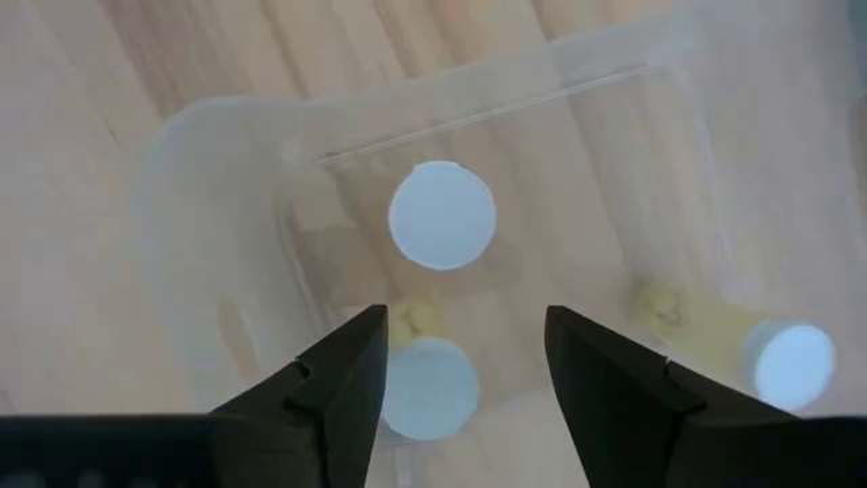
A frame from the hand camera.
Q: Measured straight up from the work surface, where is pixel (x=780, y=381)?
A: Its height is 65 mm.
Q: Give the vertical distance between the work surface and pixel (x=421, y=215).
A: It's 67 mm up.
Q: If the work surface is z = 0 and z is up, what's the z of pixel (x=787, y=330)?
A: It's 64 mm up.
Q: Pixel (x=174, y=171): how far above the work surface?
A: Its height is 0 mm.
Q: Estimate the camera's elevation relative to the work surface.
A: It's 174 mm up.
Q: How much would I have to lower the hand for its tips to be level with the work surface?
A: The drop is 70 mm.
